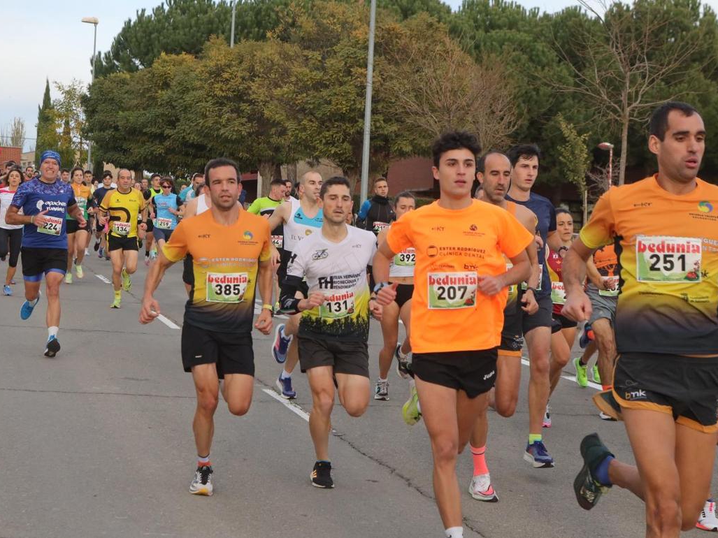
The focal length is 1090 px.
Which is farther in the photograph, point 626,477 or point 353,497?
point 353,497

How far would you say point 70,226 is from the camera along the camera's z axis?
62.4 feet

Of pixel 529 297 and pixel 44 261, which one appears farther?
pixel 44 261

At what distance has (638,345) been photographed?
4.63 metres

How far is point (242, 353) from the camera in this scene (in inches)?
250

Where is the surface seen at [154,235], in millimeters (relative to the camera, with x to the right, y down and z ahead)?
(-4079, -664, 21789)

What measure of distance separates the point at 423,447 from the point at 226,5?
62281 millimetres

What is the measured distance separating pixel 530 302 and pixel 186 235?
2058 millimetres

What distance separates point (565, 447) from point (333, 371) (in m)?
2.18

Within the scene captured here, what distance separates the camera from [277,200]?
14584 mm

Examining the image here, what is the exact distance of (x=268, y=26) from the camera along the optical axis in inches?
2503

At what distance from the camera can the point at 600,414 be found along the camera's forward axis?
30.6 feet

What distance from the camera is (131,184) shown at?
16674 mm

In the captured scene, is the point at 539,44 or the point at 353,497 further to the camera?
the point at 539,44

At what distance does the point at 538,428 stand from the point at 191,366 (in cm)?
238

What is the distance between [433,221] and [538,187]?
1820 inches

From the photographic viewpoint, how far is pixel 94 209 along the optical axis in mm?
20911

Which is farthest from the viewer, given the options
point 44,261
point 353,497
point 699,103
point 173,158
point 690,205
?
point 173,158

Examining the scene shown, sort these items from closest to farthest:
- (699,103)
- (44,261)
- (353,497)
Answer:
(353,497)
(44,261)
(699,103)

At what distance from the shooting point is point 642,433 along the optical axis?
4483 mm

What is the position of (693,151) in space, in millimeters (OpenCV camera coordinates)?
(1406, -495, 4620)

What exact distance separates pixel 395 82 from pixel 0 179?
16.4 meters

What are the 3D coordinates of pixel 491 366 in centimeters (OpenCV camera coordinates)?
(65, 48, 537)
